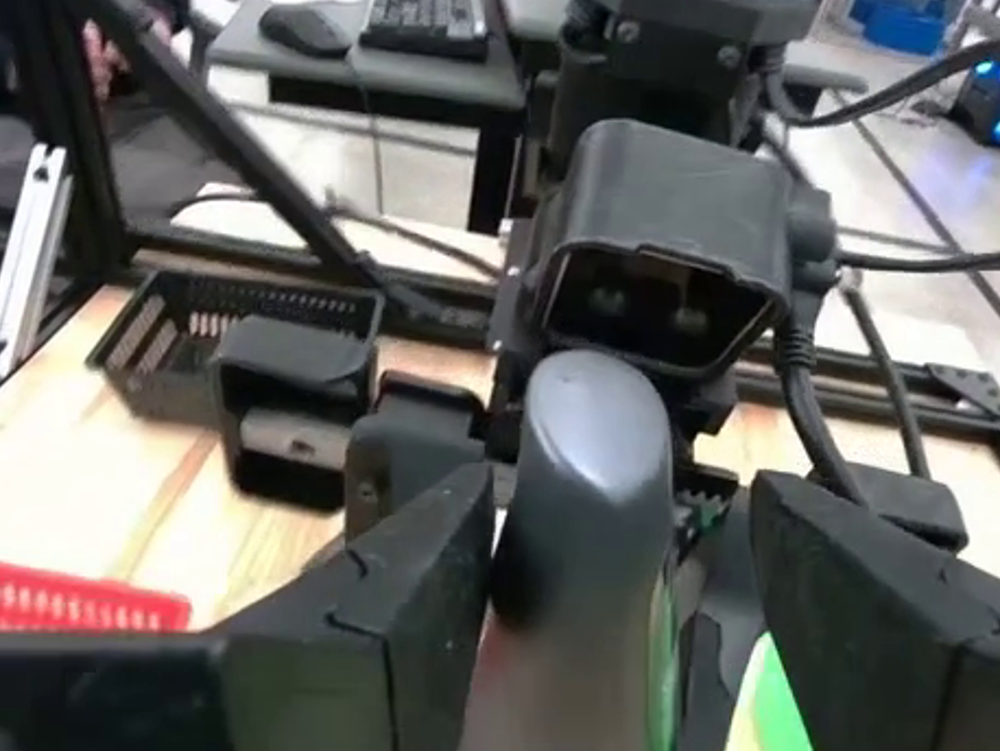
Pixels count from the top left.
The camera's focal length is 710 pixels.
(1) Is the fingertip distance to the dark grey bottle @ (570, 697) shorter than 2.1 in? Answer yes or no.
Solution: Yes.
